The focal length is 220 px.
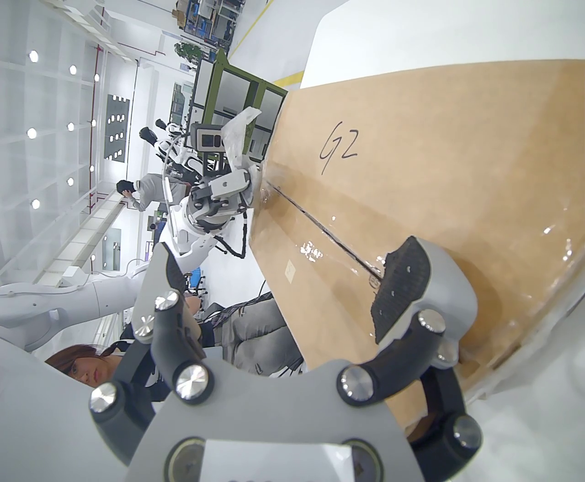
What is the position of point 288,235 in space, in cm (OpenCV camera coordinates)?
(0.4, 0.0, 23.3)

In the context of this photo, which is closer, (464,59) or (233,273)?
(464,59)

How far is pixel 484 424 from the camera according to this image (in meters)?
0.189

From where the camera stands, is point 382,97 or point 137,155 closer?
point 382,97

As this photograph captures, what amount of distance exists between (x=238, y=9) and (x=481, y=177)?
640.2 cm

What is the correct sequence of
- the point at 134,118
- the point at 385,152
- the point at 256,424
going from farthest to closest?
the point at 134,118 > the point at 385,152 > the point at 256,424

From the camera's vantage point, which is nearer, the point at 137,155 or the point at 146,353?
the point at 146,353

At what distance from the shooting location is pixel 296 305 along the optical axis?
207 millimetres

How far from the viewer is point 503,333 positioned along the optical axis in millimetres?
71

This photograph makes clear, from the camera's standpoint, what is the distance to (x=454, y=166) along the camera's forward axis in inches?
3.53

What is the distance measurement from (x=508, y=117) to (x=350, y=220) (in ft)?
0.300

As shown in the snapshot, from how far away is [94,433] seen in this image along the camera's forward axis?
0.982 feet

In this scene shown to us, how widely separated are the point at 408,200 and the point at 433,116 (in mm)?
42

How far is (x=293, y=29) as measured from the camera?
223.3 cm

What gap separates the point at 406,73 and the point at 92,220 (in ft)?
22.530

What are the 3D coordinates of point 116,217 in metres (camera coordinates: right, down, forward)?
(-4.094, -0.449, 5.204)

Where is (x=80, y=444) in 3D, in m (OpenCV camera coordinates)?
(-0.297, 0.305, 0.280)

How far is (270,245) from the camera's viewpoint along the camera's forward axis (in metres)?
0.281

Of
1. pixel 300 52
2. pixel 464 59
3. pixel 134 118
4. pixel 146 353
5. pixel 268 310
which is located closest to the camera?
pixel 146 353

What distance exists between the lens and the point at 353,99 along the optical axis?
0.155 m

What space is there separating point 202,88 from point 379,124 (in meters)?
2.019

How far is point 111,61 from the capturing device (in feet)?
16.080

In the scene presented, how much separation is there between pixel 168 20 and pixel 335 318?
7.096 meters
